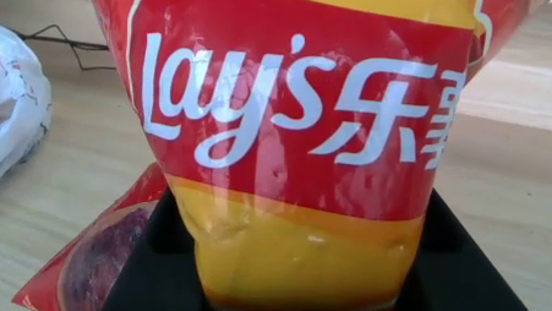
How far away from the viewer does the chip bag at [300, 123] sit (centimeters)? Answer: 6.1cm
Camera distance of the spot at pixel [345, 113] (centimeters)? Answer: 6.1cm
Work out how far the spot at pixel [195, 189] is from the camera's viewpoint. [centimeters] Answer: 6.6cm
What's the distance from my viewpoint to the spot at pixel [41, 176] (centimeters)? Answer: 35.3cm
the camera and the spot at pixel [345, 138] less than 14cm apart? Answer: yes
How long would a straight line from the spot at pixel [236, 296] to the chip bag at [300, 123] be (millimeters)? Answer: 32mm
